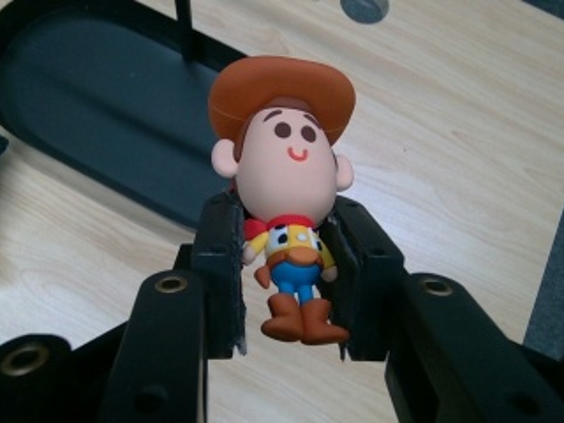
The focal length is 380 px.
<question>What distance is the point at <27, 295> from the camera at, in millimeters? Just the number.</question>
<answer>287</answer>
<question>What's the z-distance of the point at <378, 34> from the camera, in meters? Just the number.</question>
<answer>0.384</answer>
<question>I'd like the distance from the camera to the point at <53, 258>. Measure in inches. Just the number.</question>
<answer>11.6</answer>
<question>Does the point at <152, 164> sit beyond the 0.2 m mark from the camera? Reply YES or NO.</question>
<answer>YES.</answer>
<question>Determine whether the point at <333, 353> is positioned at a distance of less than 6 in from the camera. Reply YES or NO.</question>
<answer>NO.</answer>
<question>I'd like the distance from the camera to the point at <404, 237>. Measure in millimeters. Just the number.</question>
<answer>344</answer>
